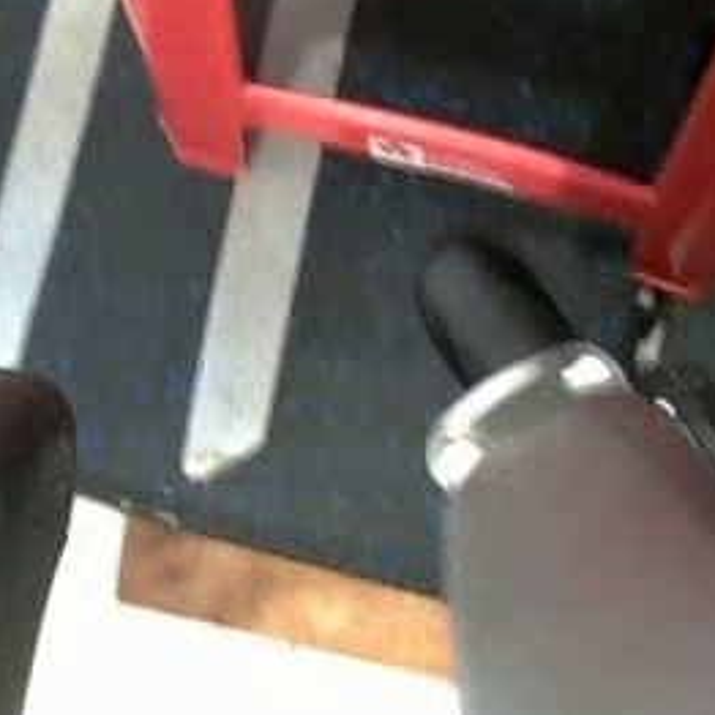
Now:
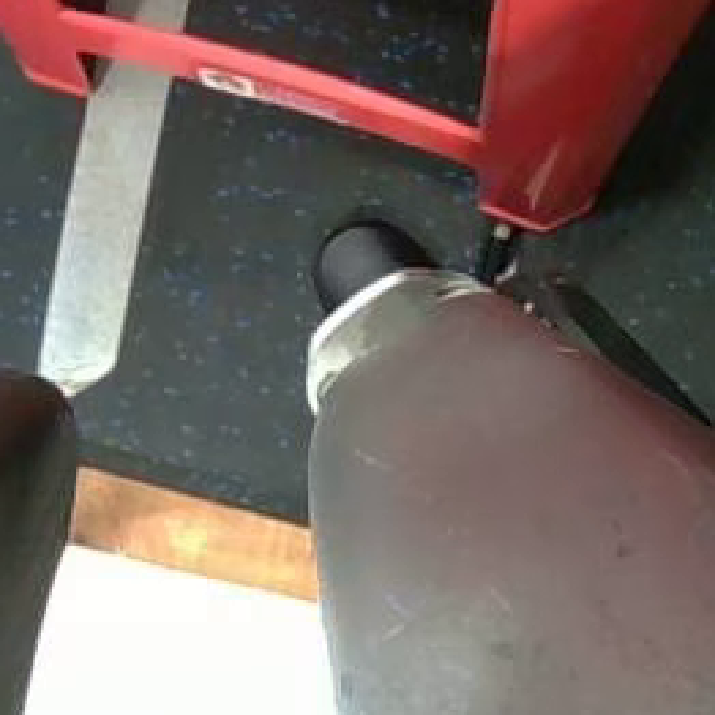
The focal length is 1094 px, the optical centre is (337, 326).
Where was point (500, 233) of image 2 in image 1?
[643, 300]
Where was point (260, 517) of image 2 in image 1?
[401, 593]
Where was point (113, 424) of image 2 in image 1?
[260, 499]
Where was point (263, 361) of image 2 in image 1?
[411, 433]
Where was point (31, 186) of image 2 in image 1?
[180, 264]
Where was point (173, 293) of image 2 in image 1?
[321, 367]
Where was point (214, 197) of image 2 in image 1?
[362, 271]
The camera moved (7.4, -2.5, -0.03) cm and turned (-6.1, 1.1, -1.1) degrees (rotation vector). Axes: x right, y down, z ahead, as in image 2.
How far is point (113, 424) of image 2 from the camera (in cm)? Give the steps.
Match in image 1: (260, 499)
Lens distortion: small
Without the rotation = (260, 499) rotated by (6.1, -1.1, 1.1) degrees = (238, 380)
Disparity in x = 238 − 113 = 125 px
Pixels from centre = 238 − 337 = -99 px
Depth = (focal length × move right − pixels from centre × move ahead) / disparity = (1094 × 7.4 − (-99) × (-0.03)) / 125 = (8095.6 − 2.97) / 125 = 8092.63 / 125 = 64.7 cm
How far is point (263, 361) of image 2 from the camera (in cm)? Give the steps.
Match in image 1: (411, 433)
Lens distortion: small
Without the rotation = (411, 433) rotated by (6.1, -1.1, 1.1) degrees = (389, 317)
Disparity in x = 389 − 263 = 126 px
Pixels from centre = 389 − 337 = 52 px
Depth = (focal length × move right − pixels from centre × move ahead) / disparity = (1094 × 7.4 − 52 × (-0.03)) / 126 = (8095.6 − (-1.56)) / 126 = 8097.16 / 126 = 64.3 cm
